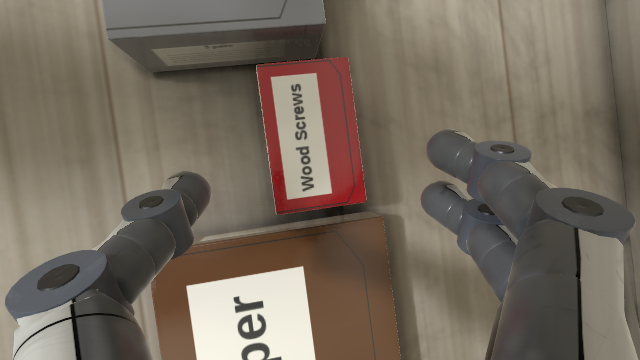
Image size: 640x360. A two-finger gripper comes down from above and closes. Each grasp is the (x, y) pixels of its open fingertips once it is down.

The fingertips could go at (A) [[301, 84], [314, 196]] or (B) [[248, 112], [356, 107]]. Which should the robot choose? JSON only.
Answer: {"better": "B", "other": "too_narrow"}

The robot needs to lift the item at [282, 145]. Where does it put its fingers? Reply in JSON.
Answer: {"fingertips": [[249, 148], [363, 134]]}

